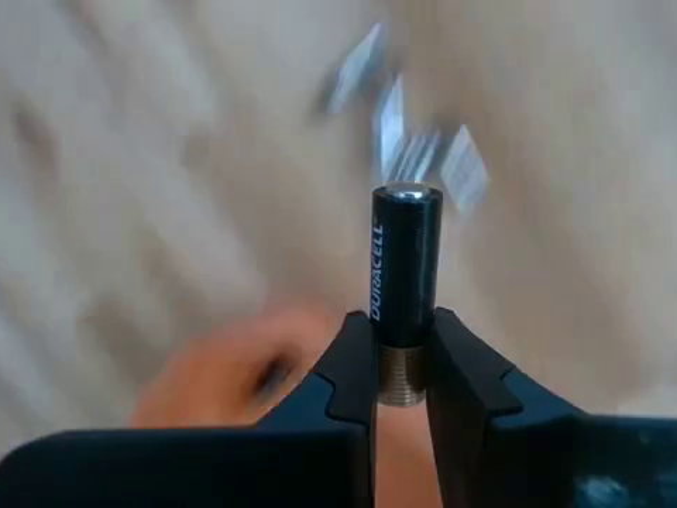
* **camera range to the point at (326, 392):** 67 millimetres.
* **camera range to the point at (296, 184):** 252 millimetres.
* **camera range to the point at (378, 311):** 91 millimetres.
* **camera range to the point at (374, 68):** 226 millimetres.
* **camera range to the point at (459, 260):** 247 millimetres.
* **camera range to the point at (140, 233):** 281 millimetres.
